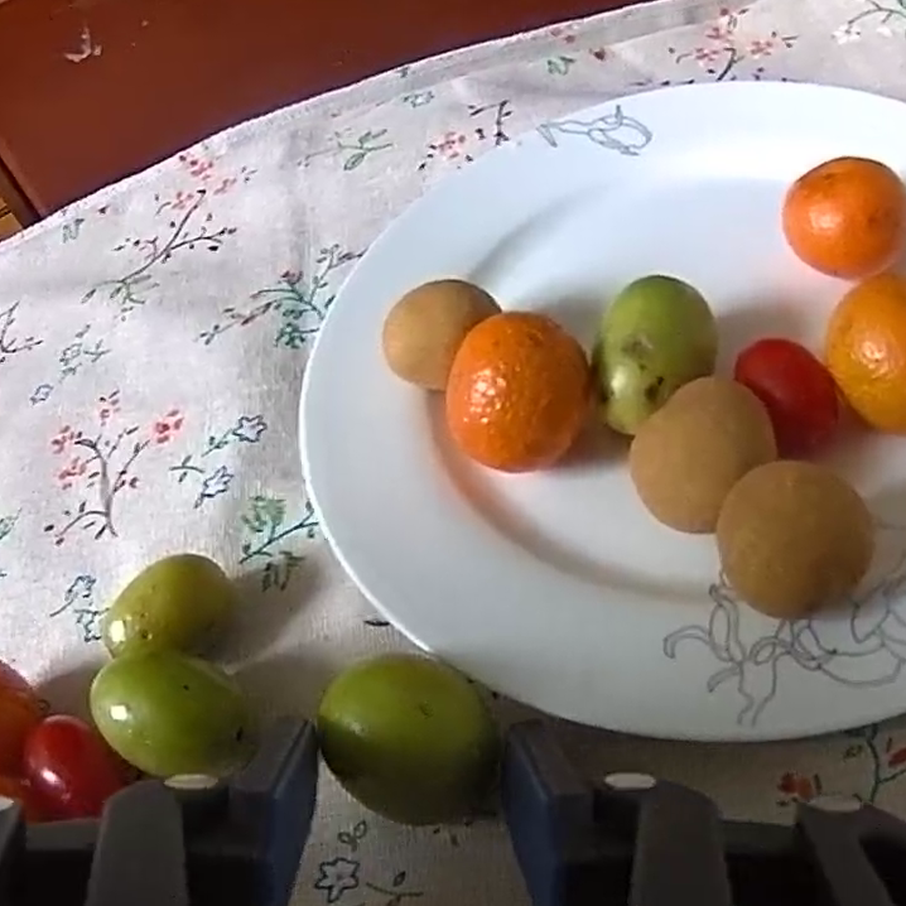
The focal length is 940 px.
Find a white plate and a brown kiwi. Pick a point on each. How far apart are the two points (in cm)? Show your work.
White plate: pixel (540, 586), depth ~ 18.1 cm
Brown kiwi: pixel (687, 454), depth ~ 16.9 cm
Offset in the image plane ~ 3.6 cm
Depth offset = 18.1 - 16.9 = 1.2 cm
Distance = sqrt(offset in the image plane**2 + depth offset**2) = sqrt(3.6**2 + 1.2**2) = 3.8 cm
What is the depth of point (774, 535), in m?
0.15
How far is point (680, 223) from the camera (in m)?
0.24
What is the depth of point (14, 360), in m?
0.33
